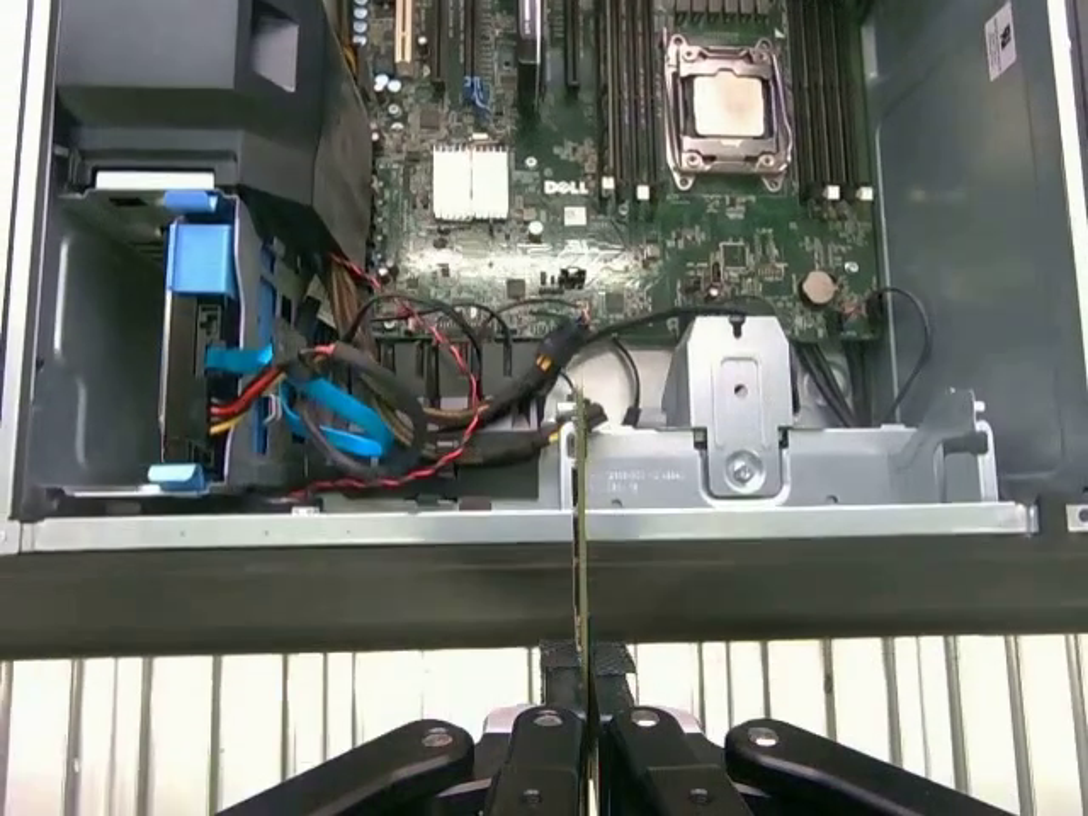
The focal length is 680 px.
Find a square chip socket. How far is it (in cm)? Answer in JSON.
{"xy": [726, 123], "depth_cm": 41.0}
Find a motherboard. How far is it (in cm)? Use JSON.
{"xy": [621, 160], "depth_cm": 40.8}
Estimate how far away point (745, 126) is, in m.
0.410
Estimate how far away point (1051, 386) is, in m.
0.285
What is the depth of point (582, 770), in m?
0.100
